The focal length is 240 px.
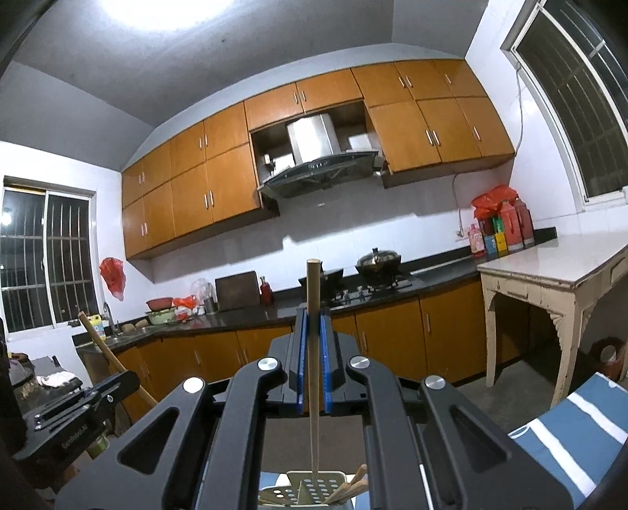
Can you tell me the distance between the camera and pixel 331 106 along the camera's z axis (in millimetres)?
1583

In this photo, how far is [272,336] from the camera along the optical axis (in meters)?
1.439

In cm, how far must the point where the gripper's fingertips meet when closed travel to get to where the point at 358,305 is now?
125.8

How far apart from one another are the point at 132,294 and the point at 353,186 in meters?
2.438

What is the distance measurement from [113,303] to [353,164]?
2454 millimetres

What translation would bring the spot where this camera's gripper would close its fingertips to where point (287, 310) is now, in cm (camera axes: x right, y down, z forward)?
(-17.8, 33.4, 146.7)

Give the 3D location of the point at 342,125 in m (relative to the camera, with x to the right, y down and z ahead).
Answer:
(0.254, -1.131, 1.900)

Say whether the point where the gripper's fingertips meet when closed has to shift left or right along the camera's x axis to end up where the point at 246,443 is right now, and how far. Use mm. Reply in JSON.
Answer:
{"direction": "left", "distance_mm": 17}

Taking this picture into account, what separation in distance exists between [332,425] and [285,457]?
38.8 cm

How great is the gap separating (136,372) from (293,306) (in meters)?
1.322

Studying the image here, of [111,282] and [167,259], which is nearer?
[111,282]

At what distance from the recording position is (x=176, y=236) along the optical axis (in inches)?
71.88

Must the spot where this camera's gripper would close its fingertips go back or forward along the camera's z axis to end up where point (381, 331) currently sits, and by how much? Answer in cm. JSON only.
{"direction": "forward", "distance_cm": 119.1}

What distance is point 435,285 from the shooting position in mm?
1254

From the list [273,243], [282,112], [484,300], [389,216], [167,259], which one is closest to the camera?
[484,300]

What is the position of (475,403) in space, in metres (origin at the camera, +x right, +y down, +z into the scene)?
(0.972, 0.891, 1.008)

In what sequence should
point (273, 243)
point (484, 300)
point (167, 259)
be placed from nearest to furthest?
point (484, 300) < point (273, 243) < point (167, 259)

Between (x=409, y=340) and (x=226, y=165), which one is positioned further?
(x=226, y=165)

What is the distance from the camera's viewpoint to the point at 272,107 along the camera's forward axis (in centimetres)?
165.5

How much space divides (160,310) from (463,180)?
3041mm

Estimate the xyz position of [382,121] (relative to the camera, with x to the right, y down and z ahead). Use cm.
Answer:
(49.1, -96.4, 150.6)

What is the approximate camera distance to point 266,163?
1933mm

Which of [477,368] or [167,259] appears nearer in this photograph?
[477,368]

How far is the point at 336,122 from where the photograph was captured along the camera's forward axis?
5.958 feet

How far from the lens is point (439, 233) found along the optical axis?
1788 millimetres

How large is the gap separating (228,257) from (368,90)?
1.873 meters

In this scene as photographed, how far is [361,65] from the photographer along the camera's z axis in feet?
4.972
